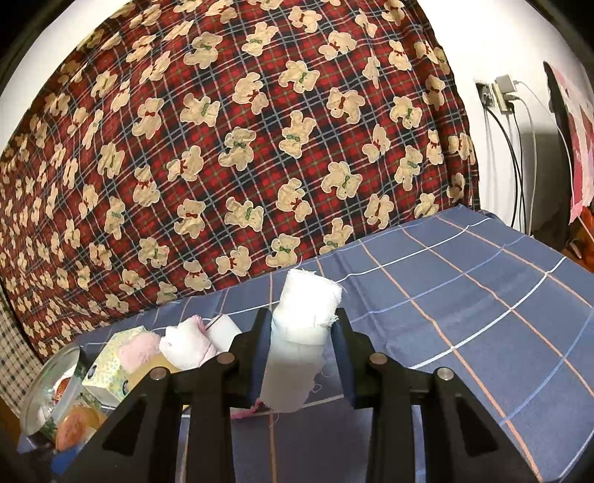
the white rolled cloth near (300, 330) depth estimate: 10.3 cm.
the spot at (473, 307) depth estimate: 19.5 cm.
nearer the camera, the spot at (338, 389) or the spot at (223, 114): The spot at (338, 389).
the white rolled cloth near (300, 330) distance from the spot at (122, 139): 44.5 cm.
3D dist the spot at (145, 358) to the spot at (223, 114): 38.9 cm.
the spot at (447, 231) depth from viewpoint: 35.3 cm.
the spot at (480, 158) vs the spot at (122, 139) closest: The spot at (122, 139).
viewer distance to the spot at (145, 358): 22.4 cm.
